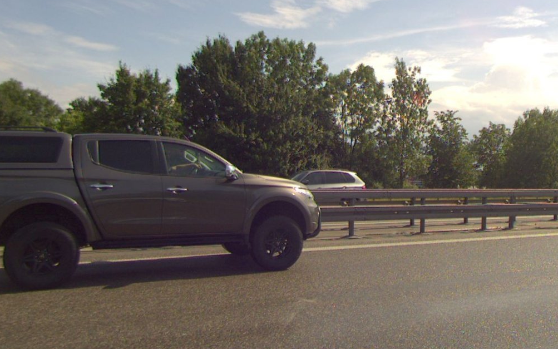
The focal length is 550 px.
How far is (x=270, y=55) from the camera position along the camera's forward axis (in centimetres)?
4058

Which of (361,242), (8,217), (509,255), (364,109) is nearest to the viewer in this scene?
(8,217)

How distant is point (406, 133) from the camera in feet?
146

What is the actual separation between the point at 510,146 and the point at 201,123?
29783mm

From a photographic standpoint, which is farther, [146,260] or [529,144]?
[529,144]

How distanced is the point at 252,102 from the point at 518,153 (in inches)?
1102

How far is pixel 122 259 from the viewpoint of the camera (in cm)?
876

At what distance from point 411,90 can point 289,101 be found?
11.1 meters

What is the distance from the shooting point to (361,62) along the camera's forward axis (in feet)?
143

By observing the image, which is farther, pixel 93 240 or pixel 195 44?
pixel 195 44

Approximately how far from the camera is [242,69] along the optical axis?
130 ft

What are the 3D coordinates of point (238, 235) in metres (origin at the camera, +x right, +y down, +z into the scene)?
(-0.55, 0.83, 7.89)

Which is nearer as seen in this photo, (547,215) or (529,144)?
(547,215)

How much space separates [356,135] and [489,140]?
26.1 meters

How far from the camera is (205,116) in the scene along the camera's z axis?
131 feet

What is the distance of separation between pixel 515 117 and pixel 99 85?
43.7 m

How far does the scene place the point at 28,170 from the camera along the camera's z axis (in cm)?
699

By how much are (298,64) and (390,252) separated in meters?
31.7

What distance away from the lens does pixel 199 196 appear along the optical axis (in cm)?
761

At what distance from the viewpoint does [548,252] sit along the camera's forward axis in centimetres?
917

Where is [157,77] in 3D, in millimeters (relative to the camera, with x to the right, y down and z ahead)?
(-7680, -6030, 36683)

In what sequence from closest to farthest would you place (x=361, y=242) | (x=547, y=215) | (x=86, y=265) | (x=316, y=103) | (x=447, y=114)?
(x=86, y=265), (x=361, y=242), (x=547, y=215), (x=316, y=103), (x=447, y=114)

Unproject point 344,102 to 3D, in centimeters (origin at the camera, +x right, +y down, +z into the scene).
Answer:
(582, -618, 4831)
